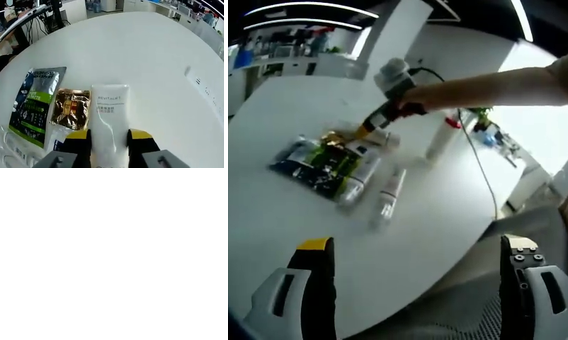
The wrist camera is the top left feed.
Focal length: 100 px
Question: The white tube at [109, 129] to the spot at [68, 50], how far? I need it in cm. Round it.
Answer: 21 cm.

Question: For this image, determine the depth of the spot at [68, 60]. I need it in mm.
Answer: 198 mm.

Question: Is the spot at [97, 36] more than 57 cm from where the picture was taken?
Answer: No.

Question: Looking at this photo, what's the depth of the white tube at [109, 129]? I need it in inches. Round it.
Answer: 4 in.

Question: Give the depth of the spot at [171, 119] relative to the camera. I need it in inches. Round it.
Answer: 5 in.

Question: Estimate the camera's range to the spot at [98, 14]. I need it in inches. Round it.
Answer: 99 in.

